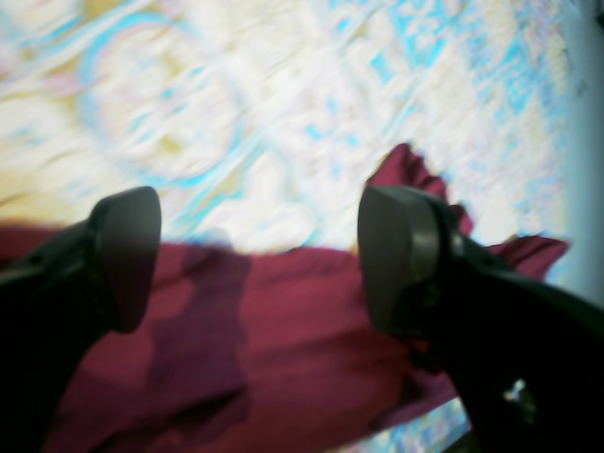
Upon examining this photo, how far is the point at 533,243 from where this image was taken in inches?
19.24

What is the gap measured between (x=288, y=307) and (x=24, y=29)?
0.633 ft

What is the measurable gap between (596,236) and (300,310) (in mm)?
798

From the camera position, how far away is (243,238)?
0.202 metres

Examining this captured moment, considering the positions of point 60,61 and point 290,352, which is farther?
point 290,352

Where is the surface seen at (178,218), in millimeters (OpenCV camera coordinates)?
(-65, -4, 176)

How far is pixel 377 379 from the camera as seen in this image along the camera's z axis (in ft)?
0.845

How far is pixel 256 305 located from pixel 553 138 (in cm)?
61.5

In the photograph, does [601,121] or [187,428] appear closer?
[187,428]

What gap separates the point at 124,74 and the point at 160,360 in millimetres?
140

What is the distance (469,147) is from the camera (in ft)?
1.307

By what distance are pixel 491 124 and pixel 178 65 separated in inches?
15.60

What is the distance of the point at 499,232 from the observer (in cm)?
44.5

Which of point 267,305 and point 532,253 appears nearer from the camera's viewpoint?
point 267,305

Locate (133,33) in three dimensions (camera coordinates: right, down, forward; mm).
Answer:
(-85, -96, 164)

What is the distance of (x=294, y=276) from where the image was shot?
22.4 cm

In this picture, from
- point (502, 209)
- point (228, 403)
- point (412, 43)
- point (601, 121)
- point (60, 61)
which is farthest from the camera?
point (601, 121)

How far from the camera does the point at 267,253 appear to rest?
0.213m

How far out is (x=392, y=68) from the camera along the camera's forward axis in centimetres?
30.9

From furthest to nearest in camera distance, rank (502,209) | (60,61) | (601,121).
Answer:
(601,121), (502,209), (60,61)

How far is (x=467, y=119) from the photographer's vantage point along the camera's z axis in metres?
0.401

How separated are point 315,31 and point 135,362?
0.242 meters

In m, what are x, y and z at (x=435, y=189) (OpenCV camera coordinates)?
(0.127, -0.036, 0.342)
